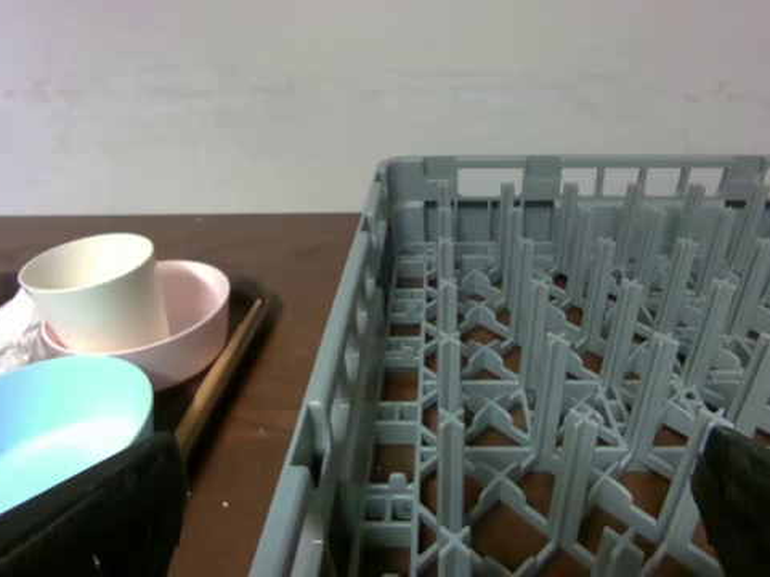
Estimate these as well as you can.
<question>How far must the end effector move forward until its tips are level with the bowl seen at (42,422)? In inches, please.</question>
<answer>Roughly 6.5 in</answer>
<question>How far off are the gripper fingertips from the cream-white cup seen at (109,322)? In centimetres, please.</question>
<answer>Roughly 29.5 cm</answer>
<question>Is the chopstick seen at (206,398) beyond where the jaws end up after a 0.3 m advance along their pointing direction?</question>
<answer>No</answer>
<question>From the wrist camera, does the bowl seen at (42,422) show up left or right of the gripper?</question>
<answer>Left</answer>
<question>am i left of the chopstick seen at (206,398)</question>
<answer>No</answer>
